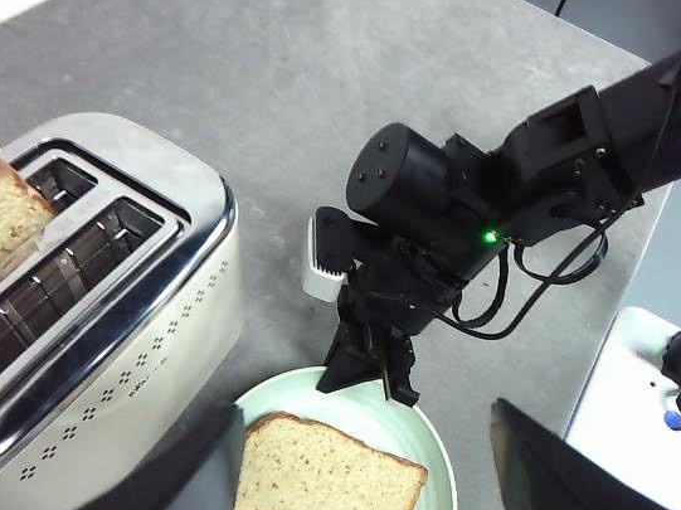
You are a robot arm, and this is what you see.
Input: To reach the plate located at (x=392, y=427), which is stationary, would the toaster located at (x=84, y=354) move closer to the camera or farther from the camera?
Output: farther
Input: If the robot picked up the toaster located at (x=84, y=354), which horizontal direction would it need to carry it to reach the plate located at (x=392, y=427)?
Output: right
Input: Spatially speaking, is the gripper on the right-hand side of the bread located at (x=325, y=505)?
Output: yes
